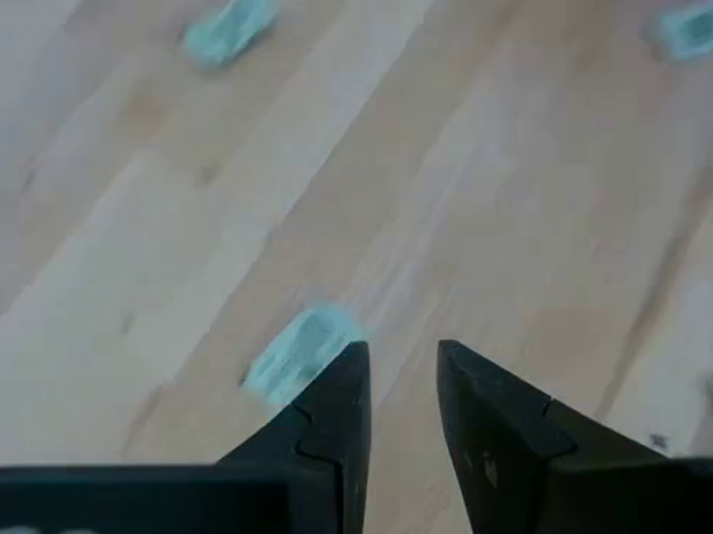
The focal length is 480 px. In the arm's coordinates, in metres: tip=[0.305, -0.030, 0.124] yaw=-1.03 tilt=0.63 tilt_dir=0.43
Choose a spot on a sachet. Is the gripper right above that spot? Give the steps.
Sachet: pixel (297, 353)
Where the gripper would land: (358, 385)
Error right in the image: about -0.029 m
Error up in the image: about 0.015 m
Image right, in the arm's axes = (cos(yaw), sin(yaw)) = (cos(-1.03), sin(-1.03)) = (0.515, -0.857)
Image up, in the arm's axes = (-sin(yaw), cos(yaw)) = (0.857, 0.515)
Move = error right * image right + error up * image up = -0.029 * (0.515, -0.857) + 0.015 * (0.857, 0.515) = (-0.002, 0.033) m
New position = tip + move = (0.305, -0.030) + (-0.002, 0.033) = (0.303, 0.003) m
Distance to move = sqrt((-0.002)^2 + 0.033^2) = 0.033 m
Lined up (within 0.02 m)? 0.033 >= 0.02, so no
